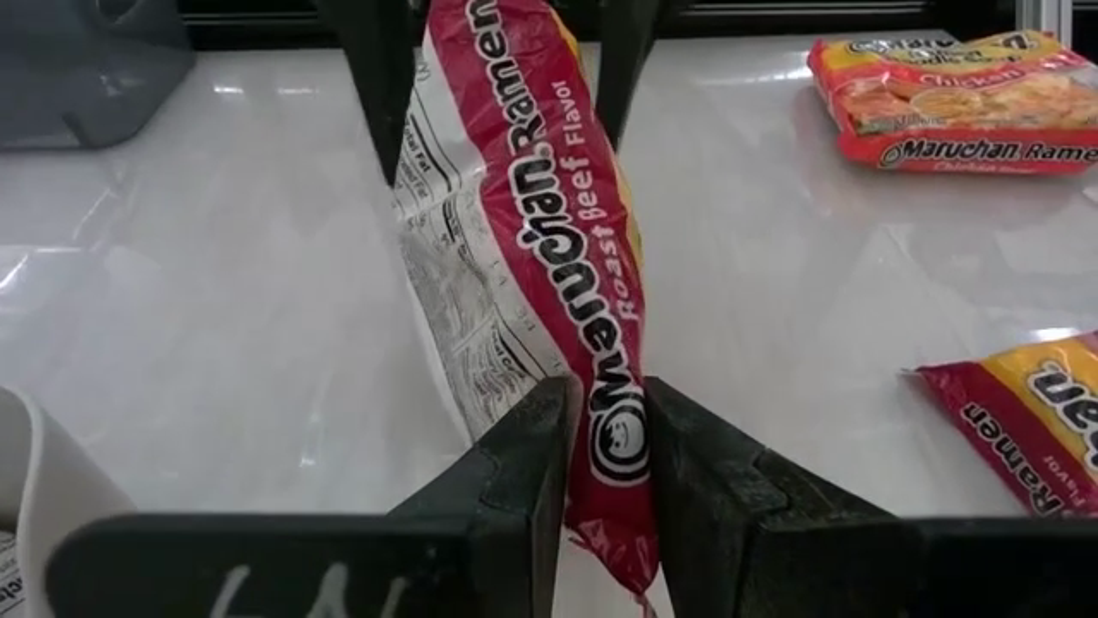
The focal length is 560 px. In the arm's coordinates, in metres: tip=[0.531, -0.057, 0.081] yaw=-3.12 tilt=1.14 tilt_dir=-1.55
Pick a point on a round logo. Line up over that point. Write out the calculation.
Round logo: at (613, 450)
Spot straight below the gripper: (604, 410)
Gap right in the picture ≈ 0.001 m
Gap up in the picture ≈ -0.014 m
Picture right, in the arm's axes = (cos(yaw), sin(yaw)) = (cos(-3.12), sin(-3.12)) = (-1.000, -0.022)
Picture up, in the arm's axes = (-sin(yaw), cos(yaw)) = (0.022, -1.000)
Move = gap right × picture right + gap up × picture up = 0.001 × (-1.000, -0.022) + (-0.014) × (0.022, -1.000) = (-0.001, 0.014) m
New position = tip + move = (0.531, -0.057) + (-0.001, 0.014) = (0.530, -0.043) m
Length of the move = √((-0.001)² + 0.014²) = 0.014 m
Lined up before the move (within 0.02 m)? 0.014 < 0.02, so yes
